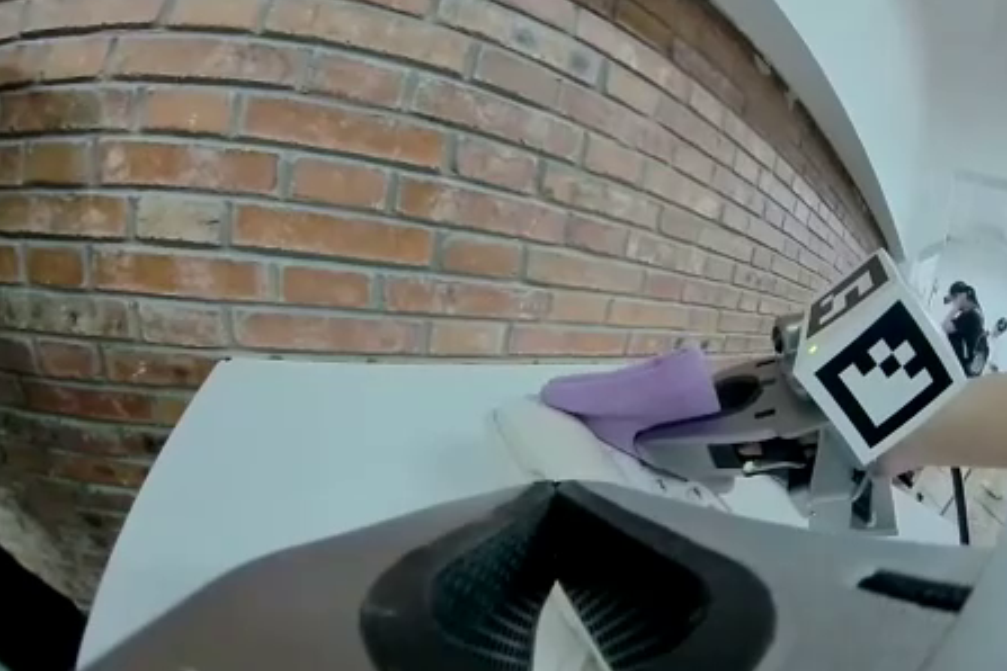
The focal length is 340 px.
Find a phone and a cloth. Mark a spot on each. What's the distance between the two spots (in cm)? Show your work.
Phone: pixel (541, 435), depth: about 21.7 cm
Cloth: pixel (636, 395), depth: about 22.4 cm
Offset across the image: about 6.9 cm
Depth offset = 22.4 - 21.7 = 0.7 cm
Straight-line distance = sqrt(offset across the image^2 + depth offset^2) = sqrt(6.9^2 + 0.7^2) = 6.9 cm
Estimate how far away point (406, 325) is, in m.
0.42
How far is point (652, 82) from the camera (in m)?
0.48
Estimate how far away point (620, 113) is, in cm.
47.0
